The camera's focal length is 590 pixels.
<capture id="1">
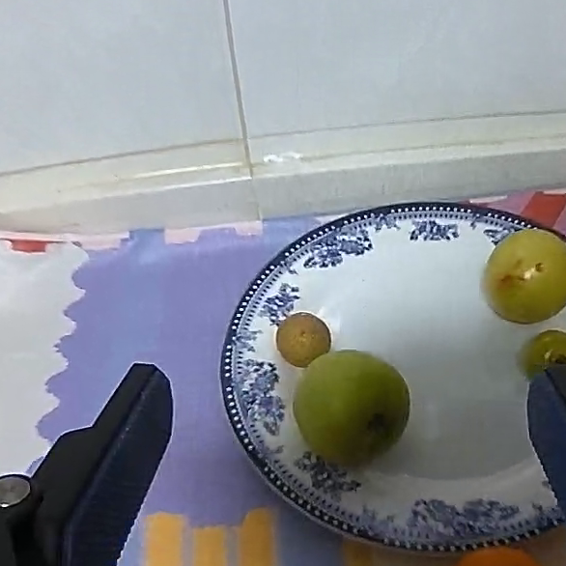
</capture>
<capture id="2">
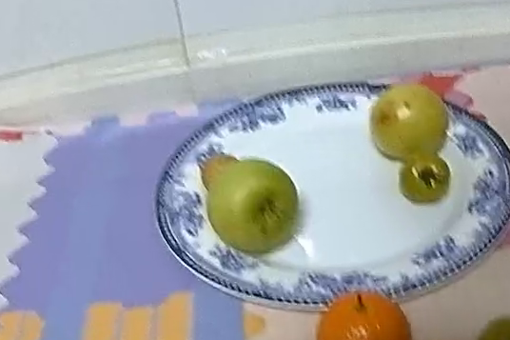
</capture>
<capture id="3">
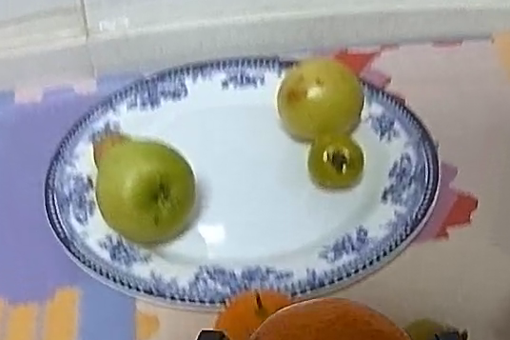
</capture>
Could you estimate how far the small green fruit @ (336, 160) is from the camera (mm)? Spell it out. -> three hundred two millimetres
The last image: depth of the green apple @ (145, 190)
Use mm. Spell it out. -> two hundred fifty-six millimetres
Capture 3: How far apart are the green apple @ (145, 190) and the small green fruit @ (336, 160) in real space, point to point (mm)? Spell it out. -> one hundred millimetres
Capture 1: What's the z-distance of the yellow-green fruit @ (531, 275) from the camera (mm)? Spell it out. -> two hundred eighty millimetres
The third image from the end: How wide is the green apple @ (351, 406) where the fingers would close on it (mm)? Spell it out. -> forty-eight millimetres
